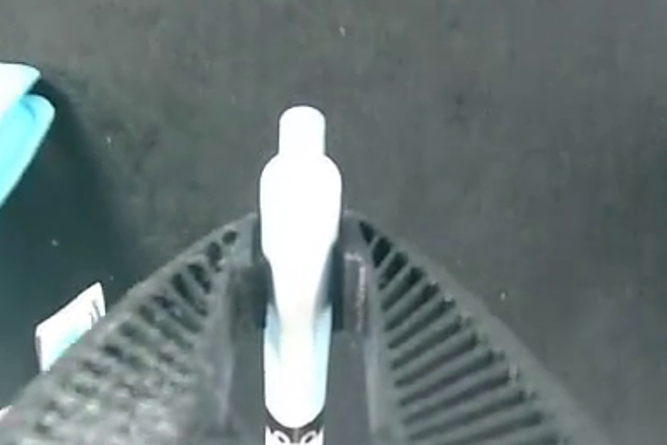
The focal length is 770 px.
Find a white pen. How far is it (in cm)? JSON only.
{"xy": [302, 180], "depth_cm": 12.3}
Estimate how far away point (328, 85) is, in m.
0.286
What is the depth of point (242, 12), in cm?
29.9
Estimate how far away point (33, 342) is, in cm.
26.9
